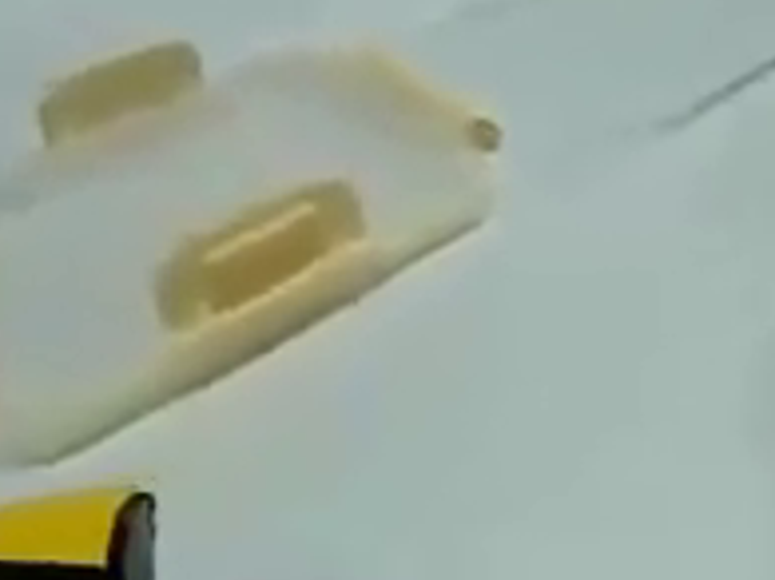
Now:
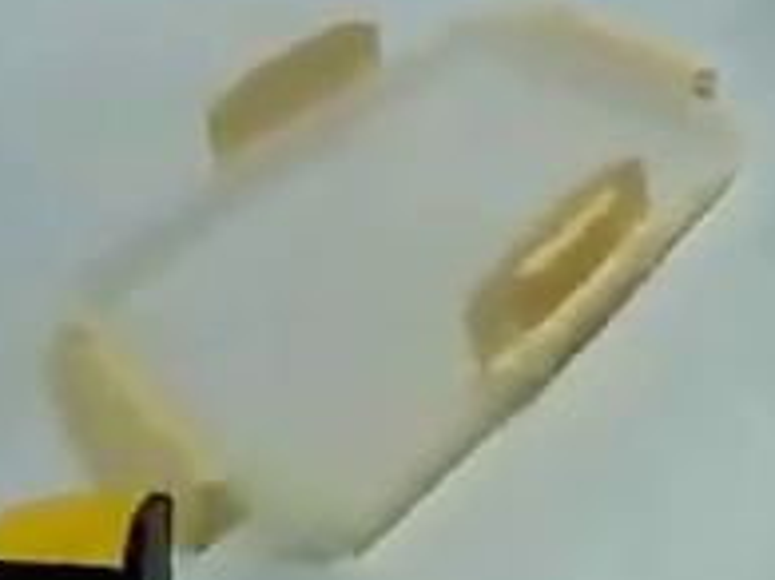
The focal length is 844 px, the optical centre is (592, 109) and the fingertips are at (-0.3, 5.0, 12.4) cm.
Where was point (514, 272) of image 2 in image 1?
[200, 258]
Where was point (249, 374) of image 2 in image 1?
[18, 319]
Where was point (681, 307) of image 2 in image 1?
[378, 325]
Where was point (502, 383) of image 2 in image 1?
[190, 356]
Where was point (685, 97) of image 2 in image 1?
[460, 144]
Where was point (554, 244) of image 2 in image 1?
[239, 241]
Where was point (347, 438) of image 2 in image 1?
[68, 380]
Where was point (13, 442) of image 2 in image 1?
out of view
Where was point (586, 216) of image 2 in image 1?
[278, 223]
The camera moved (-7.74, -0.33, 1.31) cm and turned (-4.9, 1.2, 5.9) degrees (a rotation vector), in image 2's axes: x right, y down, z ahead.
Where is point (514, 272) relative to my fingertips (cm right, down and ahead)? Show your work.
Match in image 1: (200, 258)
Lens distortion: too large to triangulate
Depth ≈ 16.8 cm
Right of the camera = (x - centre x) · depth / focal length = (514 - 592) · 16.8 / 844 = -1.6 cm
Down from the camera = (y - centre y) · depth / focal length = (272 - 109) · 16.8 / 844 = 3.2 cm
From the fingertips = (right, down, depth) - fingertips = (-1.6, 3.2, 16.8) - (-0.3, 5.0, 12.4) = (-1.3, -1.8, 4.4) cm
If I closed now, would that point be between the fingertips? no
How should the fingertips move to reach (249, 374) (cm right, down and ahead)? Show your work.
Match in image 1: (18, 319)
Lens distortion: too large to triangulate
Depth ≈ 17.9 cm
Right of the camera ≈ -8.0 cm
Down from the camera ≈ 6.2 cm
From the fingertips = (right, down, depth) - fingertips = (-8.0, 6.2, 17.9) - (-0.3, 5.0, 12.4) = (-7.7, 1.2, 5.5) cm
If I closed now, would that point be between the fingertips? no
